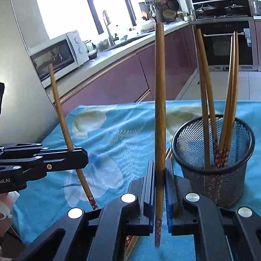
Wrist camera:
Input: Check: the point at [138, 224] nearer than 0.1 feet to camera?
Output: no
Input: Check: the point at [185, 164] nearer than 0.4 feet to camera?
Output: no
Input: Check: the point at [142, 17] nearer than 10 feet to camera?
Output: yes
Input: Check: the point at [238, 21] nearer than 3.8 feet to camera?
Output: no
